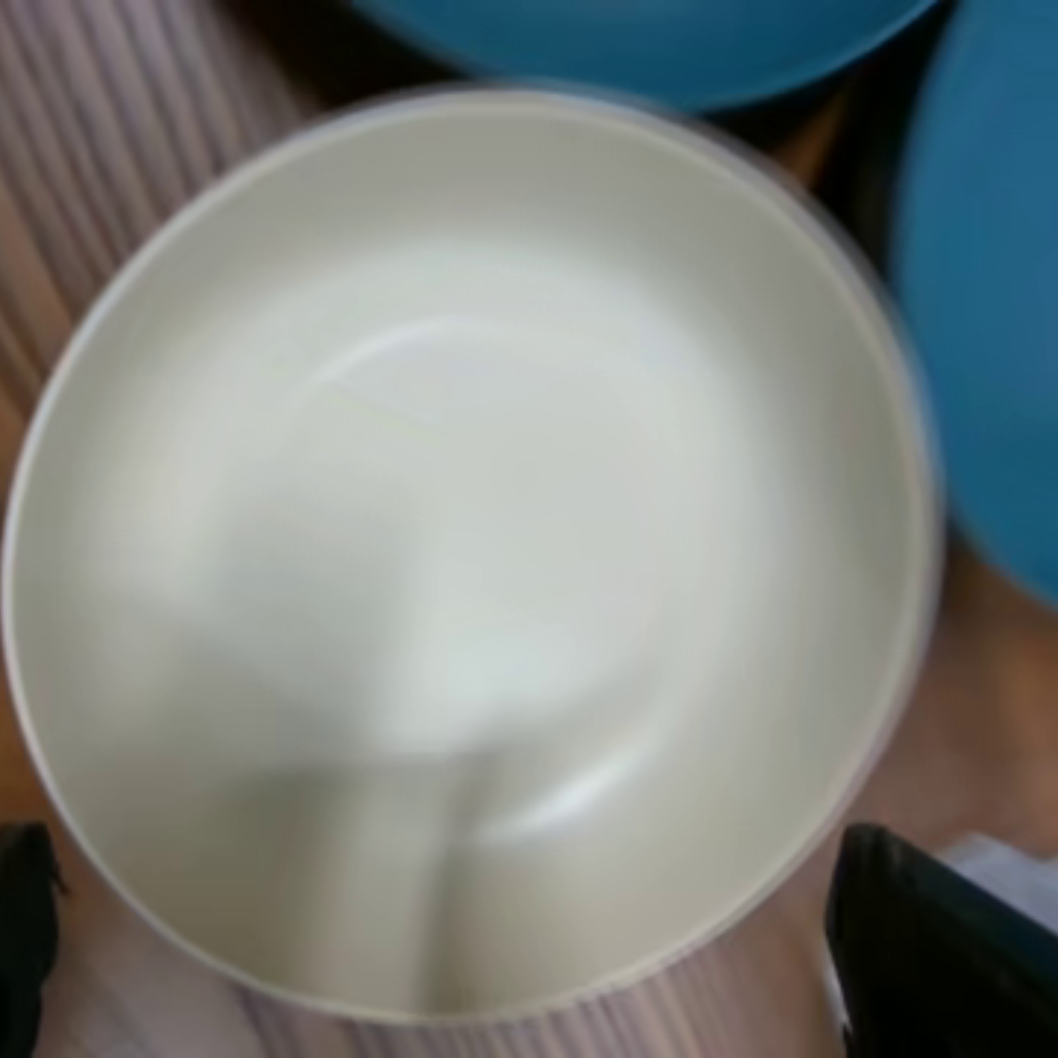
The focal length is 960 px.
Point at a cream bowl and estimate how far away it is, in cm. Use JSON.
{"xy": [462, 545], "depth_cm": 24.7}
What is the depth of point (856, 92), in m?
0.24
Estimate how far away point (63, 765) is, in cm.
19.4
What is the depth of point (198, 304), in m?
0.20
